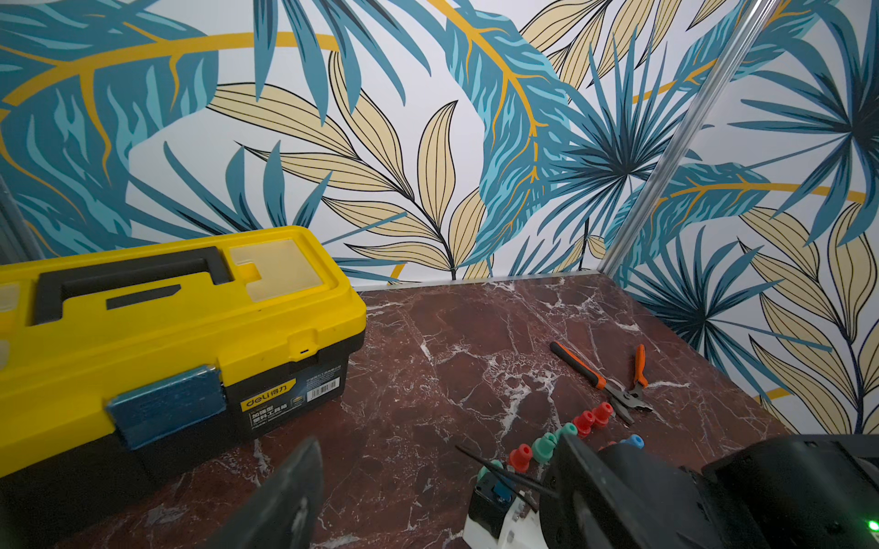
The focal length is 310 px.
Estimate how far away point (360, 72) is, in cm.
44.6
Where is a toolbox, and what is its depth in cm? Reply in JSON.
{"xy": [169, 347], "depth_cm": 23.6}
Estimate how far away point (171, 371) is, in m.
0.242
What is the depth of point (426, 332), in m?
0.564
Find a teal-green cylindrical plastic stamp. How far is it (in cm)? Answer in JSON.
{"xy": [545, 444], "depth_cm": 41.3}
